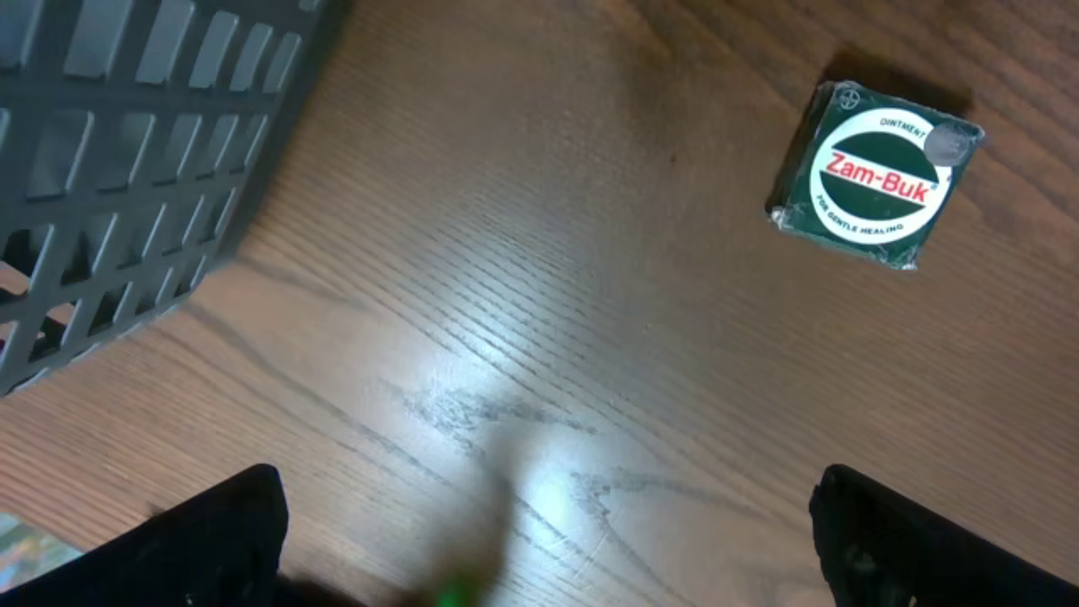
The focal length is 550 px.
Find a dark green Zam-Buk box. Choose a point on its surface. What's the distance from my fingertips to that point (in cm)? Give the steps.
Where the fingertips would meet: at (538, 498), depth ≈ 9.5 cm
Dark green Zam-Buk box: at (867, 188), depth ≈ 23.0 cm
Forward = object depth - fingertip depth = 23.0 - 9.5 = 13.5 cm
Right of the fingertips ≈ 13.8 cm
Down from the fingertips ≈ -8.3 cm
Straight-line distance = √(forward² + right² + down²) = √(13.5² + 13.8² + (-8.3)²) = 21.0 cm
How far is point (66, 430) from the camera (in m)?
0.358
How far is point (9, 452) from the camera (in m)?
0.370
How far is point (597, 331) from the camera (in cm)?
28.9
